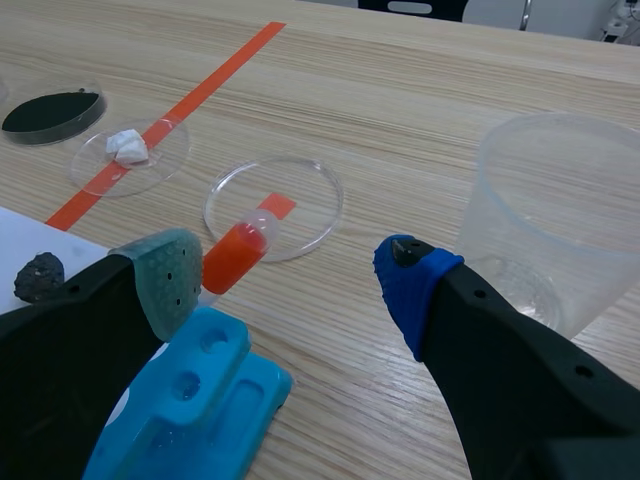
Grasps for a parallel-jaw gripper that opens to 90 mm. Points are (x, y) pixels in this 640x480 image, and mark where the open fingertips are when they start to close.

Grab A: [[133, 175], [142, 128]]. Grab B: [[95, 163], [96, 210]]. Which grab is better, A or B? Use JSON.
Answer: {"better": "A", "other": "misses"}

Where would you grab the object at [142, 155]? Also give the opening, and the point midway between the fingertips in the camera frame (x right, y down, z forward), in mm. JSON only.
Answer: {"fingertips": [[98, 165], [158, 140]], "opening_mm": 47, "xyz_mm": [-151, -66, 298]}

